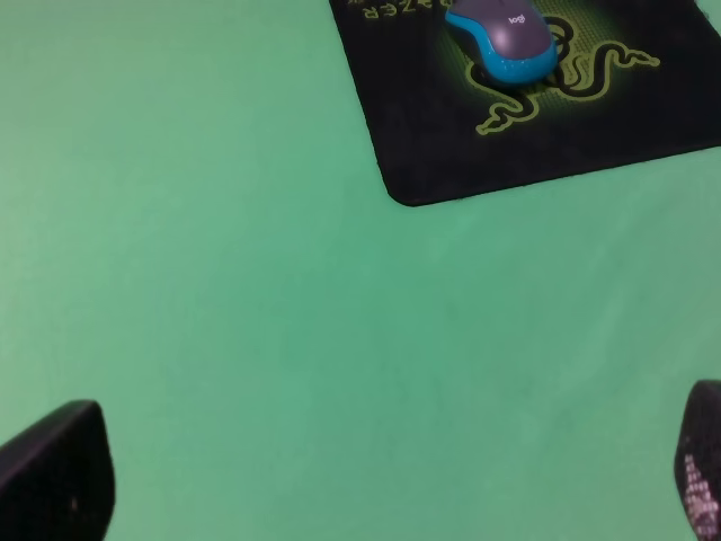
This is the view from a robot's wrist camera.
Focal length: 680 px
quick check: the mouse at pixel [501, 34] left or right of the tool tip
right

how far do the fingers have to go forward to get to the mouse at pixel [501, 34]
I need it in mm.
approximately 405 millimetres

